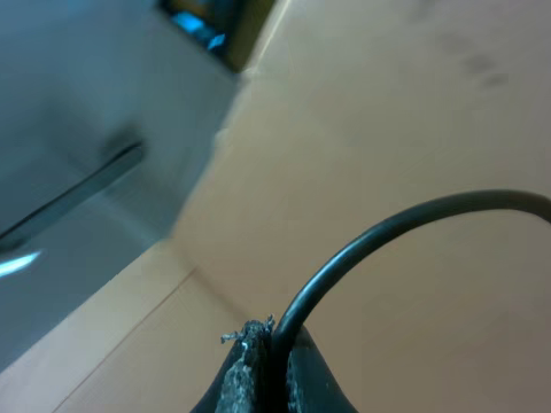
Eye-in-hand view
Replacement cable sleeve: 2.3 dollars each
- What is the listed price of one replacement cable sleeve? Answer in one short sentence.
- One replacement cable sleeve costs 2.3 dollars.
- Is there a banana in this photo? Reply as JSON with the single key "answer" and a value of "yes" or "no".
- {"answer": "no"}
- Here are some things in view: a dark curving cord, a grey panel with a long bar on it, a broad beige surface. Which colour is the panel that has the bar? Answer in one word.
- Grey
- Does pixel (534,78) fall at a range of less than 0.55m from the camera? (yes/no)
- Yes
- Can you tell how far pixel (40,107) is from the camera? Give it in m.
- About 3.05m
- Say how much deeper pixel (225,308) sits than the point seen at (472,103). Give it in m.
- About 0.75m
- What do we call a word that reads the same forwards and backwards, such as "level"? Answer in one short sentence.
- It is called a palindrome.
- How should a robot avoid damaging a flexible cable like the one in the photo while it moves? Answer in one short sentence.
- It should move slowly and keep the cable from being snagged, pinched or sharply bent.
